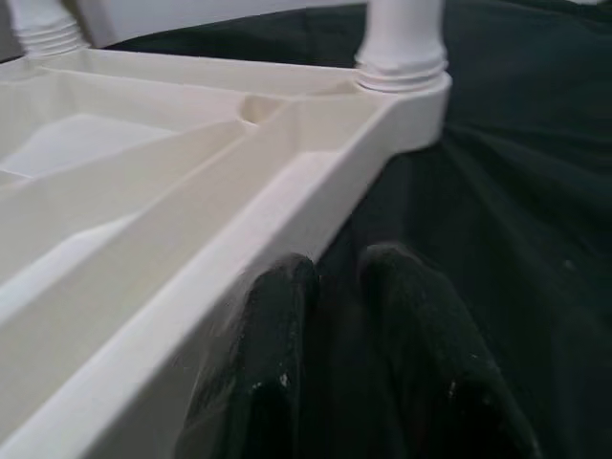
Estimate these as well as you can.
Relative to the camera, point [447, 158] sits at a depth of 179 millimeters.
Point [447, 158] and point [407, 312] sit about 129 millimeters from each other.
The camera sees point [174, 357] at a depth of 81 millimeters.
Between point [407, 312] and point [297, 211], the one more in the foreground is point [407, 312].
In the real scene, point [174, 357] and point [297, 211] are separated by 54 millimeters, point to point.
